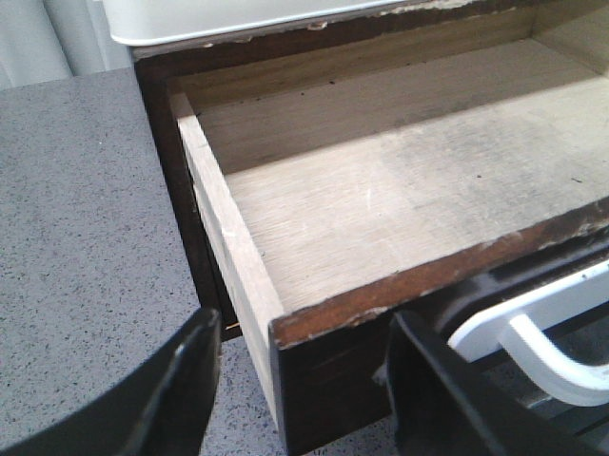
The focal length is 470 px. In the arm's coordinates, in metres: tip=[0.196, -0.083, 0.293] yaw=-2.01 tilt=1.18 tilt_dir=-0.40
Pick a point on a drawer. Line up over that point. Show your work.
Drawer: pixel (371, 173)
Going straight down, the gripper lands at: (303, 342)
Offset right in the picture ≈ 0.035 m
Offset up in the picture ≈ 0.149 m
Picture right, in the arm's axes = (cos(yaw), sin(yaw)) = (cos(-2.01), sin(-2.01)) = (-0.425, -0.905)
Picture up, in the arm's axes = (-sin(yaw), cos(yaw)) = (0.905, -0.425)
Move = offset right × picture right + offset up × picture up = 0.035 × (-0.425, -0.905) + 0.149 × (0.905, -0.425) = (0.120, -0.095) m
Goal = tip + move = (0.196, -0.083) + (0.120, -0.095) = (0.316, -0.178) m
Distance to move = √(0.120² + (-0.095)²) = 0.153 m
Already lined up (within 0.02 m)? 0.153 ≥ 0.02, so no
